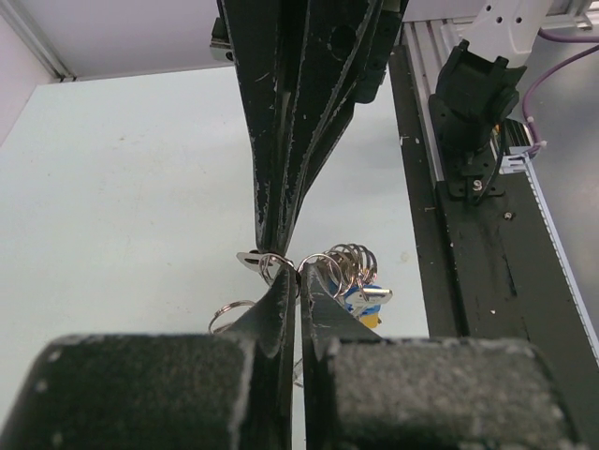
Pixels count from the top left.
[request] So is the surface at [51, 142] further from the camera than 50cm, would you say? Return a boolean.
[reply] True
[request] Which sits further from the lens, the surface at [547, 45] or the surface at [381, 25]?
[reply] The surface at [547, 45].
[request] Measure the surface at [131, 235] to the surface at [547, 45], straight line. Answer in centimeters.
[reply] ~74.7cm.
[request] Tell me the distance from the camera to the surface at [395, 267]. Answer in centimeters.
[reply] ~45.1cm.
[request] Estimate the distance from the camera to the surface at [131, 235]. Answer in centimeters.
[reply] ~52.1cm.
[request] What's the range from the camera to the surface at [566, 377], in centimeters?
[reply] ~36.1cm.
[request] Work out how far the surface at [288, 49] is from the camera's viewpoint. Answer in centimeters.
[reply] ~12.0cm.
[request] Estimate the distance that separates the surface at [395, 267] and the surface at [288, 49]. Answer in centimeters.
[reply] ~36.7cm.
